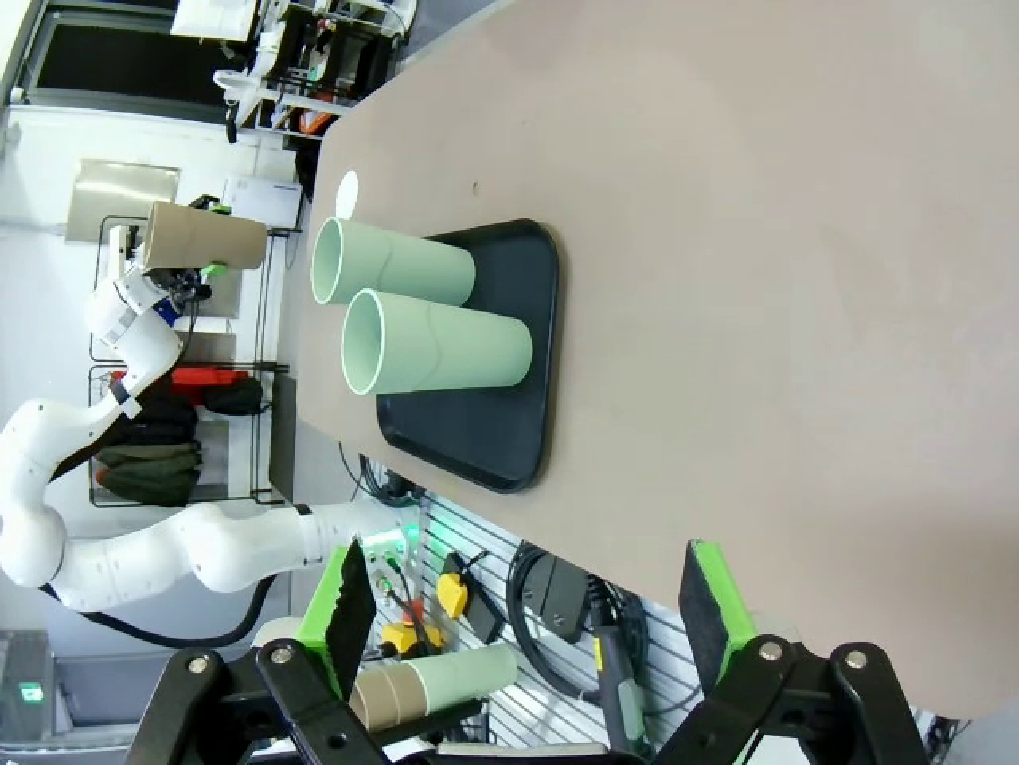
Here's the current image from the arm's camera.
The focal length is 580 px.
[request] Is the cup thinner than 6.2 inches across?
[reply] Yes
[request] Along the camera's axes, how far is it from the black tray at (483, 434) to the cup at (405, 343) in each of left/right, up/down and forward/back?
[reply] Left: 2.1 inches / up: 3.1 inches / back: 6.2 inches
